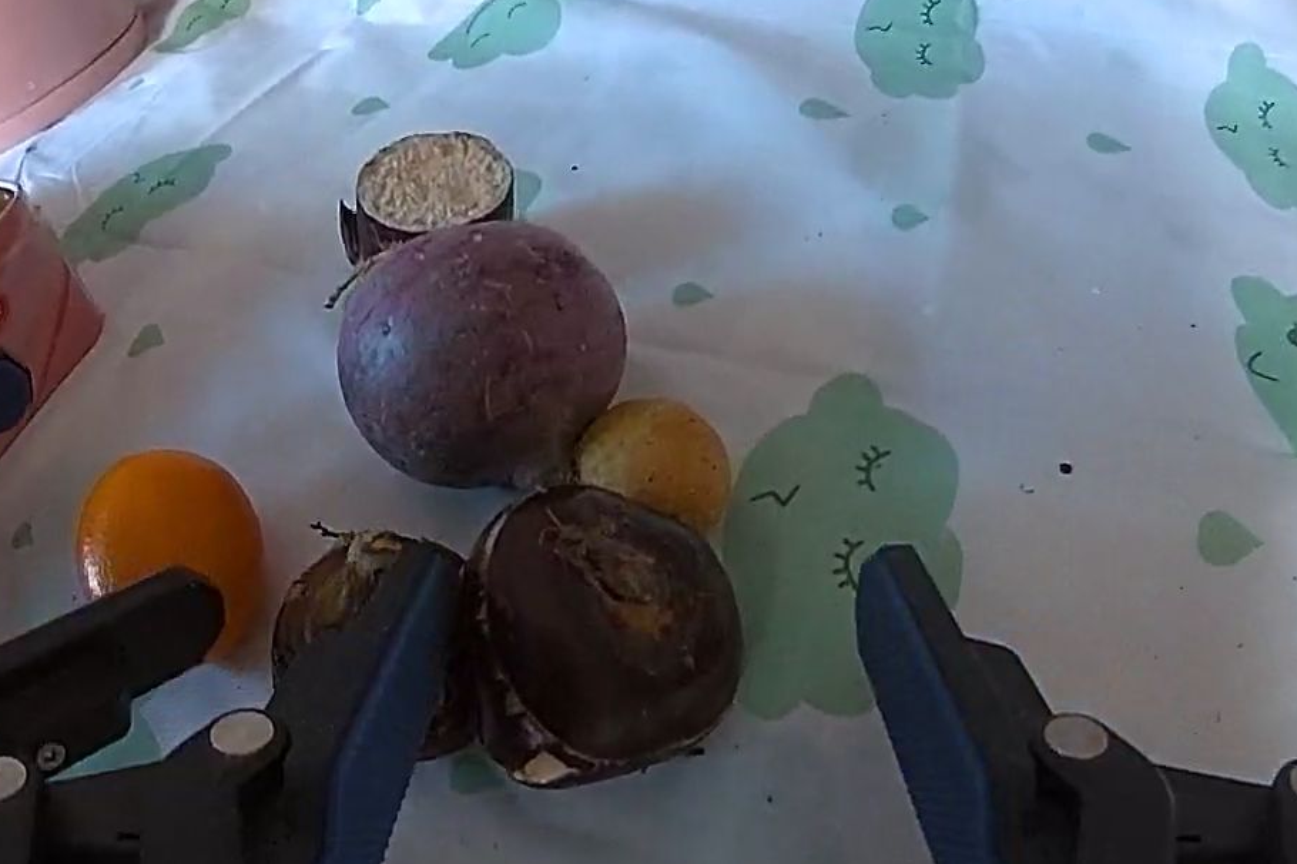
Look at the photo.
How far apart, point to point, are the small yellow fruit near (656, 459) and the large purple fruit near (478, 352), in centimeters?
Approximately 3.4 cm
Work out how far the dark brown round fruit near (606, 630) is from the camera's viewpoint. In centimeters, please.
Approximately 10.9 cm
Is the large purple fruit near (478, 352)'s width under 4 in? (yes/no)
Yes
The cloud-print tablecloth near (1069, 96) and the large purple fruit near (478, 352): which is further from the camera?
The cloud-print tablecloth
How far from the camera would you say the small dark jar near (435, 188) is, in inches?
Approximately 7.1 in
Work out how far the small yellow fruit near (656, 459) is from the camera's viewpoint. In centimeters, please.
Approximately 14.2 cm
